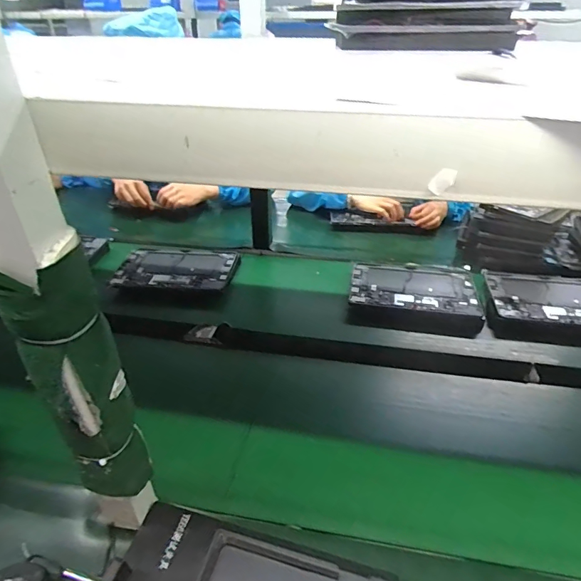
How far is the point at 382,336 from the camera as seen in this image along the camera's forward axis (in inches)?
33.20

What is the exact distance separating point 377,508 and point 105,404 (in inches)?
15.53

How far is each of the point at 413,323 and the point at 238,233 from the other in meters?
0.73

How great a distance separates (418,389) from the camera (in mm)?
739

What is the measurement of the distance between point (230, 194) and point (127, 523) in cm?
97.4

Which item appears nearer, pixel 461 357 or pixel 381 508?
pixel 381 508

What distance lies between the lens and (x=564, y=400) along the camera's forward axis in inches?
26.72

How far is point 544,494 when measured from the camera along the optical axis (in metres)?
0.56

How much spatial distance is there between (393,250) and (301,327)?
42.3 cm

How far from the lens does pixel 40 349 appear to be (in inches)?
12.57

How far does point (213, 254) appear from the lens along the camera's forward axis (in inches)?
39.46

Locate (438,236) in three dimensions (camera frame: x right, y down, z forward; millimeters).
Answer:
(420, -152, 1201)

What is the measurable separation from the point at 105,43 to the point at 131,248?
0.71 meters

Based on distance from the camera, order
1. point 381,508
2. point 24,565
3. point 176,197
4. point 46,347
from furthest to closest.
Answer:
1. point 176,197
2. point 381,508
3. point 24,565
4. point 46,347

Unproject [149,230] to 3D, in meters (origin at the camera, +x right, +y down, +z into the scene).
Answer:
(-0.415, -0.177, 1.247)

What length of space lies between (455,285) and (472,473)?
415 mm

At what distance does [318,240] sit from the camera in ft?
3.69

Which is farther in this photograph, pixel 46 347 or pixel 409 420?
pixel 409 420

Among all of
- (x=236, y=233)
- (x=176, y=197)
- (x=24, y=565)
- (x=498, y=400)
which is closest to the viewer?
(x=24, y=565)

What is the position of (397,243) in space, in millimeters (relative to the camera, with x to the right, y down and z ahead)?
(294, -128, 1165)

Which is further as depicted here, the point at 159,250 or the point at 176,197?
the point at 176,197

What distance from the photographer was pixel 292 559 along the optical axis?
1.489 ft

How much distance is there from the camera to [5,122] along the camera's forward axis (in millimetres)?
251
